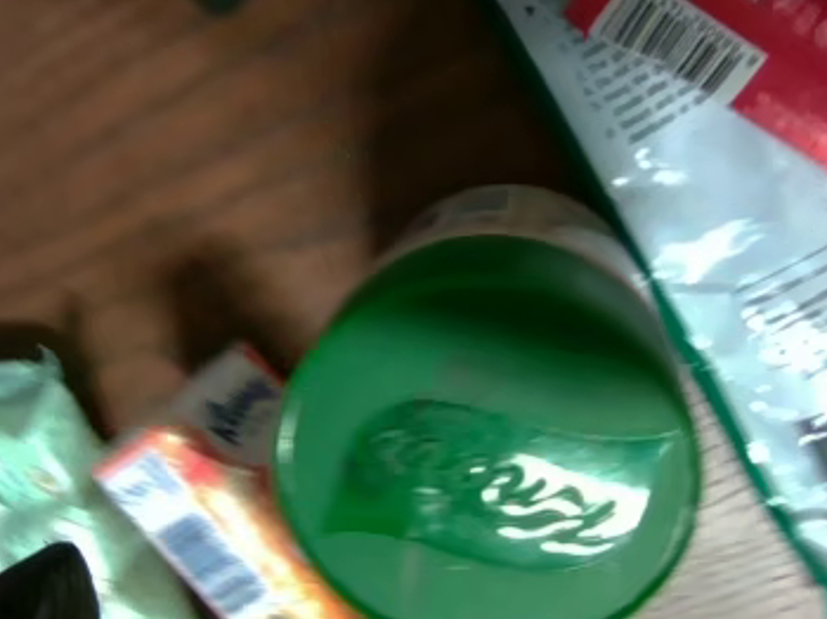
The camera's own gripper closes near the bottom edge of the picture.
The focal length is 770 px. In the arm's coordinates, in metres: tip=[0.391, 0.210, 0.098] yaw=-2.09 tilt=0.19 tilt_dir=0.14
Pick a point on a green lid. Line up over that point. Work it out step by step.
Green lid: pixel (487, 471)
Going straight down, the gripper lands at: (477, 516)
Offset right in the picture ≈ 0.001 m
Offset up in the picture ≈ 0.008 m
Picture right, in the arm's axes = (cos(yaw), sin(yaw)) = (cos(-2.09), sin(-2.09)) = (-0.496, -0.868)
Picture up, in the arm's axes = (-sin(yaw), cos(yaw)) = (0.868, -0.496)
Move = offset right · picture right + offset up · picture up = 0.001 · (-0.496, -0.868) + 0.008 · (0.868, -0.496) = (0.006, -0.005) m
Target = tip + move = (0.391, 0.210) + (0.006, -0.005) = (0.397, 0.205) m
Distance to move = √(0.006² + (-0.005)²) = 0.008 m
Lined up before the move (within 0.02 m)? 0.008 < 0.02, so yes
